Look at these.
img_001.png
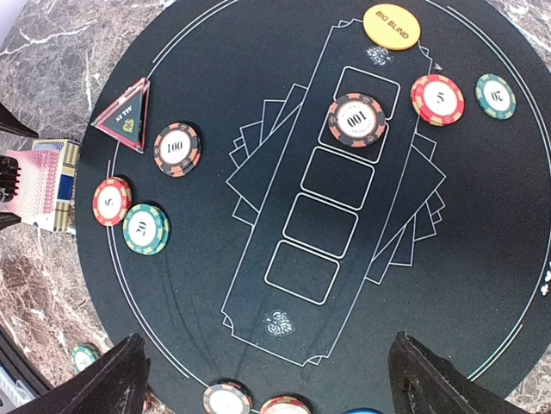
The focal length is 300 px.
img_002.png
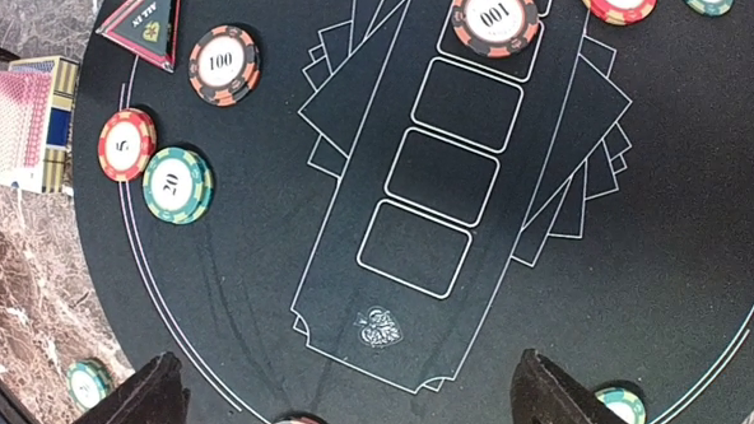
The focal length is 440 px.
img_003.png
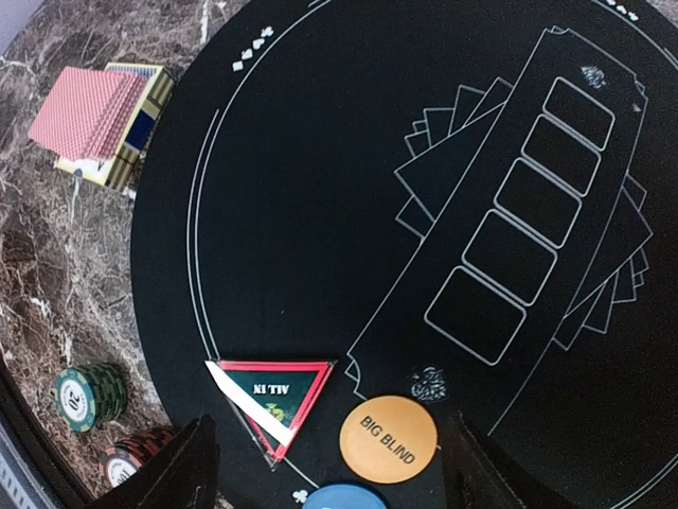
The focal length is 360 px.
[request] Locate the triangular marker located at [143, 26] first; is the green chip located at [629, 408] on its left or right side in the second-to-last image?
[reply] right
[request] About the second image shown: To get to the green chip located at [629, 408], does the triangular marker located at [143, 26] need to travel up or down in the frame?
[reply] down
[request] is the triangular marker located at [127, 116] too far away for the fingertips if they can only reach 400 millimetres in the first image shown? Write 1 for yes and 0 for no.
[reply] 0
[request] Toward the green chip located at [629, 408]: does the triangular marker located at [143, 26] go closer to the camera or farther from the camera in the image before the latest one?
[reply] closer
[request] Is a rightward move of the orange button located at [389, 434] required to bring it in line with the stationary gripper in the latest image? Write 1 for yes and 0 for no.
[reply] 0
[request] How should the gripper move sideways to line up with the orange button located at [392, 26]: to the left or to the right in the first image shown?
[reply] right
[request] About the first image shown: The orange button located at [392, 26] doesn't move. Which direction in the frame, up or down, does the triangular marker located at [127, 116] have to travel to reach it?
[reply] up
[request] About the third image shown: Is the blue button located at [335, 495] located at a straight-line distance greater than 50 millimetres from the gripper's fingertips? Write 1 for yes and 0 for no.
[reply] 1
